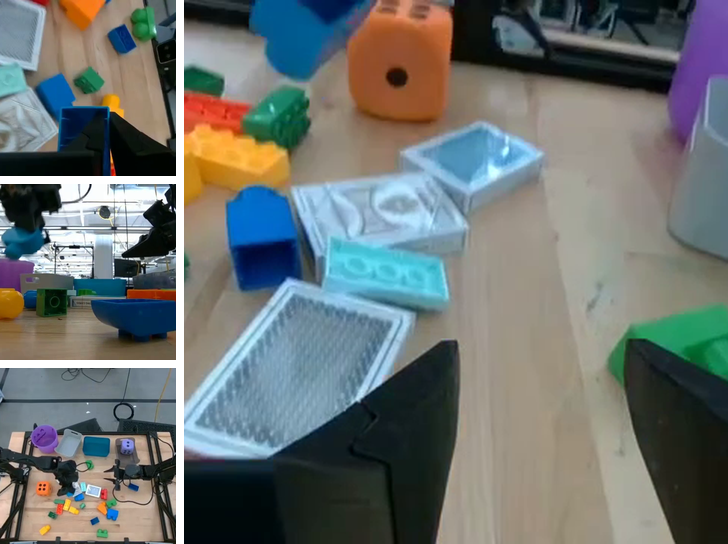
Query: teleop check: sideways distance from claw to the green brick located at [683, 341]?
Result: 8.2 centimeters right
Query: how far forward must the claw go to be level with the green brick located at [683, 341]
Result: 11.6 centimeters
